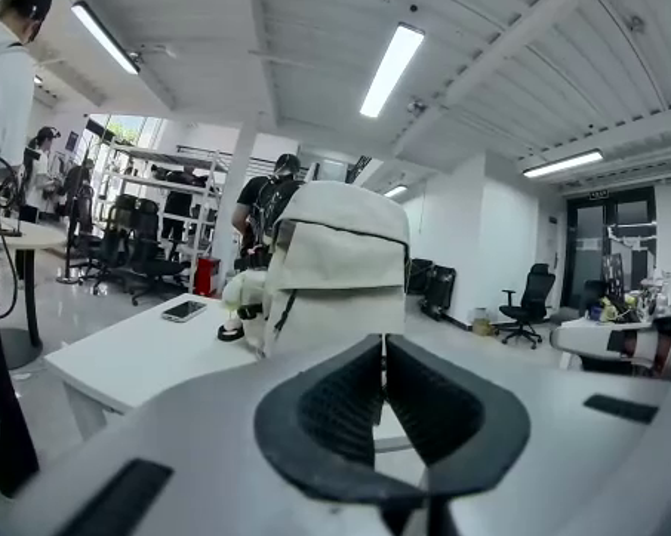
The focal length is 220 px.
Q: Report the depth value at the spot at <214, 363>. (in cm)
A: Around 44.0cm.
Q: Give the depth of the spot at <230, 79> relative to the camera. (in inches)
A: 85.8in from the camera.
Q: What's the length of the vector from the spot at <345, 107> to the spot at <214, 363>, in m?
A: Straight line: 3.131m.
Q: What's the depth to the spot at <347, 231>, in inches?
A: About 18.8in.
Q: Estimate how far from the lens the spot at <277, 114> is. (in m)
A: Somewhere near 2.843m.
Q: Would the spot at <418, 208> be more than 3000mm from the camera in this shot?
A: Yes
